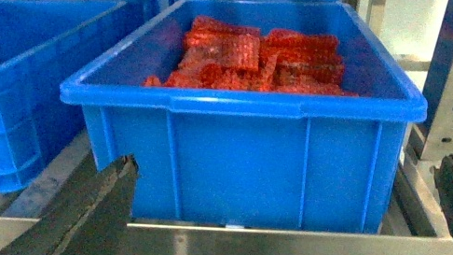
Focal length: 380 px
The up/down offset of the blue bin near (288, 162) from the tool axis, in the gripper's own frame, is 18.5 cm down.
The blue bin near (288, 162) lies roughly 27.9 cm from the fingertips.
